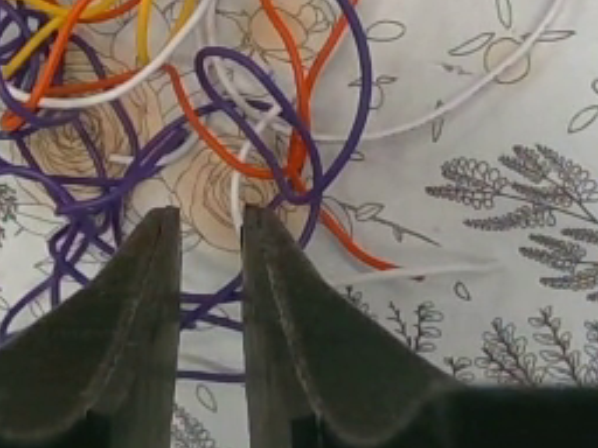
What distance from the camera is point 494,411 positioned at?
0.114 ft

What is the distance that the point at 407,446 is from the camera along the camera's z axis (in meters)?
0.04

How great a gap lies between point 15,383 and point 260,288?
0.125 feet

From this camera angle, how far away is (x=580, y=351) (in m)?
0.19

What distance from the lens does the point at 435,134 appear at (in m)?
0.19

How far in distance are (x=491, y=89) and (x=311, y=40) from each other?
39mm

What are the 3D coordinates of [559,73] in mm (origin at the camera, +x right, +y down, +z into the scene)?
(52, -30, 186)

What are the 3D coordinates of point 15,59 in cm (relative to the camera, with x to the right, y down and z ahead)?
(-6.1, -3.5, 19.0)

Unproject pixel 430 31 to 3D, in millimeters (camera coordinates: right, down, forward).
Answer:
(27, -40, 191)

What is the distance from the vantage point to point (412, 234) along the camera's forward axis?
19.9 cm

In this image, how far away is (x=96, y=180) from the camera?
207mm

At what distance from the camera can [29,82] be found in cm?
20.1

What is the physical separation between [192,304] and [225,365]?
1.6 centimetres

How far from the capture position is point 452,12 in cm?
18.9

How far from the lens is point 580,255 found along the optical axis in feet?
0.63
